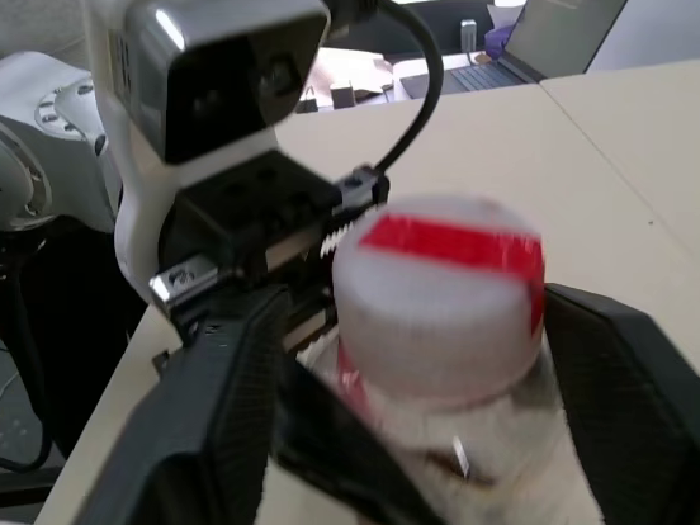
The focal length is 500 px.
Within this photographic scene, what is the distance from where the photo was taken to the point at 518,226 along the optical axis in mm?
97

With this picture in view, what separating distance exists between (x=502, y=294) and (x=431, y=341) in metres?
0.015

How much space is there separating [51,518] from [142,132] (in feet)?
0.754

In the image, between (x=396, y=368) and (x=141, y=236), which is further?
(x=141, y=236)

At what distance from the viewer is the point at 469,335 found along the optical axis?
86mm

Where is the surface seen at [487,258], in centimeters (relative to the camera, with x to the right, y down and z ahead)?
(2.5, -0.1, 8.9)

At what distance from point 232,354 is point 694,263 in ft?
1.146

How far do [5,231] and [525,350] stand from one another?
223mm

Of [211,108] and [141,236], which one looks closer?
[211,108]

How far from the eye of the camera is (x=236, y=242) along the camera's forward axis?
0.125m

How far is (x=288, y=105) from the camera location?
0.444 feet

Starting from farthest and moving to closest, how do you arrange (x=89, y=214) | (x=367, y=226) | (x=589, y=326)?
(x=89, y=214) > (x=367, y=226) > (x=589, y=326)

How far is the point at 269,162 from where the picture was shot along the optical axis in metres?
0.152

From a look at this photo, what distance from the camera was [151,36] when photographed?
0.308 feet

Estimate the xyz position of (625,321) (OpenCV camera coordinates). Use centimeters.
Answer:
(4.2, 0.9, 7.4)

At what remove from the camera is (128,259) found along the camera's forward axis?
0.151 metres

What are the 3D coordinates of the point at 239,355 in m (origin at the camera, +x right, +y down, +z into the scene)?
(-0.015, 0.013, 0.070)

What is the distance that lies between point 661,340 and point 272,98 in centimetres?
10.0

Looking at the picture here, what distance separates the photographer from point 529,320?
0.283 feet

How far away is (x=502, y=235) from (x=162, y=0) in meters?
0.079

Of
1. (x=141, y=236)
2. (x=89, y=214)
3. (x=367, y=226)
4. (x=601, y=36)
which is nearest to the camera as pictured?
(x=367, y=226)

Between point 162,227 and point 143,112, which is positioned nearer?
point 143,112

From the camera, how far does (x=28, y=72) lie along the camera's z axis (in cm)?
19.6
